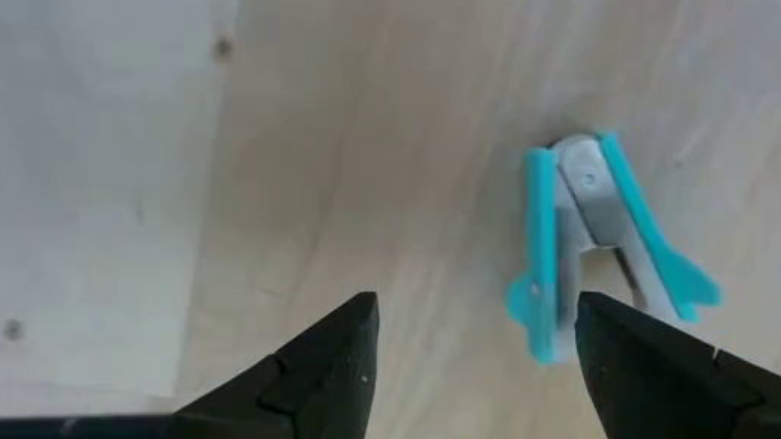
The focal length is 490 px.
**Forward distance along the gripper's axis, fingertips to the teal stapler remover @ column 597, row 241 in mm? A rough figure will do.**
14 mm

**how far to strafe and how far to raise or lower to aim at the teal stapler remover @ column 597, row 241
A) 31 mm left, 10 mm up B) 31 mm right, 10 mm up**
B

